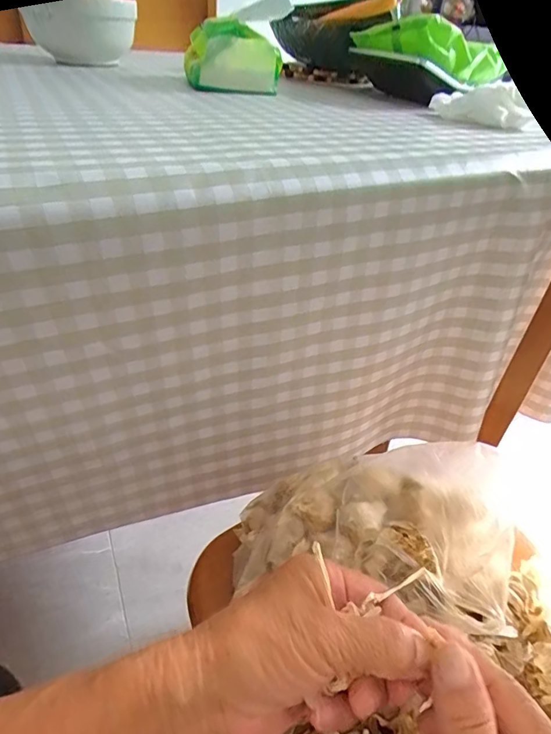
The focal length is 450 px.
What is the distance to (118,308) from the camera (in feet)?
0.893

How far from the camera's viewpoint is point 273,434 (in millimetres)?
405

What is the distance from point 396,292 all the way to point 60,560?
768 mm

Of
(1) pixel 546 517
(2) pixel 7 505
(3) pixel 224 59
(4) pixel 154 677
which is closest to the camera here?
(4) pixel 154 677

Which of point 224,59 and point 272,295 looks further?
point 224,59

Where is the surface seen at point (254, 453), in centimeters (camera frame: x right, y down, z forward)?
(-1.9, 7.9, 41.1)

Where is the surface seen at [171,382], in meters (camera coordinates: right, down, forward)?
(-0.076, 0.012, 0.329)

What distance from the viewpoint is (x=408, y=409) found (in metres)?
0.481

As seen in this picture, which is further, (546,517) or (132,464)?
(546,517)

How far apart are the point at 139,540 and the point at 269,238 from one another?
2.443ft

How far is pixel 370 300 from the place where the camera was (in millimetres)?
357

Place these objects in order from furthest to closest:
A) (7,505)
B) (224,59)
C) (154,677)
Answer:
(224,59) > (7,505) > (154,677)

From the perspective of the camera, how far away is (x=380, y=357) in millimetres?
399

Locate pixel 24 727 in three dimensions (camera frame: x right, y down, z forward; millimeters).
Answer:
(-109, 156, 195)

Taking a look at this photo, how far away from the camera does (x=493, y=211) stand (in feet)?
1.195

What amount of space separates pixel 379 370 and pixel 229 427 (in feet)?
0.472

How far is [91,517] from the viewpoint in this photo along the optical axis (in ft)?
1.266

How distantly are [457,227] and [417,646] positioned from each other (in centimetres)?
29.1

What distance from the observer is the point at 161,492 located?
399mm

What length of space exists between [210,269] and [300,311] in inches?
3.24

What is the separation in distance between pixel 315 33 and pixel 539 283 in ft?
1.546

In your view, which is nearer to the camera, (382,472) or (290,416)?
(382,472)

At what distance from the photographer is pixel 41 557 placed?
79.1cm
